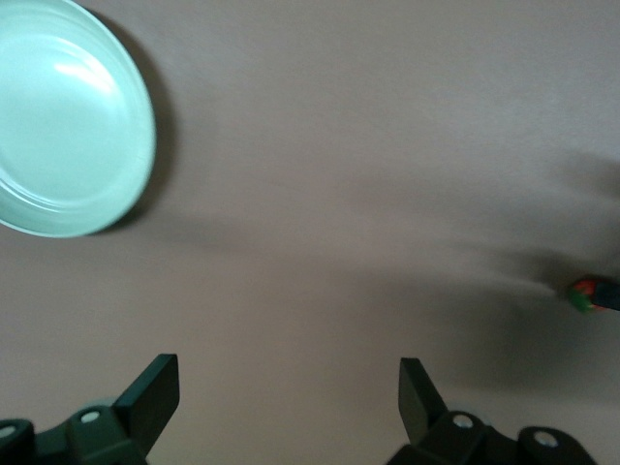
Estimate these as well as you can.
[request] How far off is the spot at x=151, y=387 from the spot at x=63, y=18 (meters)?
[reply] around 0.316 meters
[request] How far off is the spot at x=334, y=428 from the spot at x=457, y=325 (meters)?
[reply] around 0.179 meters
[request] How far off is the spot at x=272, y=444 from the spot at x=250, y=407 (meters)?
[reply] around 0.056 meters
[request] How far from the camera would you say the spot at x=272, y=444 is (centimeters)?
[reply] around 42.7 centimeters
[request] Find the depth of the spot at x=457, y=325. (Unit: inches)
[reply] around 14.9 inches
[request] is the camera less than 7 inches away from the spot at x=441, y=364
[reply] no
